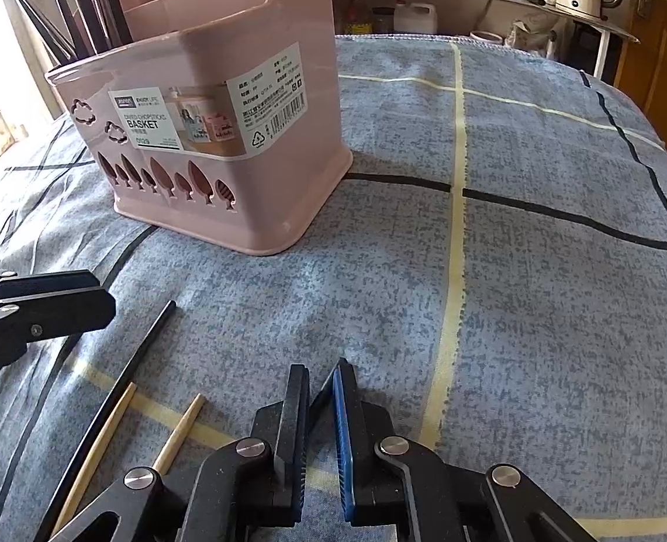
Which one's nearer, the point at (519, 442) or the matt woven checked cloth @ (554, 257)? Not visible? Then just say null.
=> The point at (519, 442)
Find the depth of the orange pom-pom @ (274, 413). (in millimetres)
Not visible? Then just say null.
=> null
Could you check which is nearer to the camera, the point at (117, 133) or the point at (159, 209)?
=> The point at (117, 133)
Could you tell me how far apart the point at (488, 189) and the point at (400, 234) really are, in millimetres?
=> Approximately 64mm
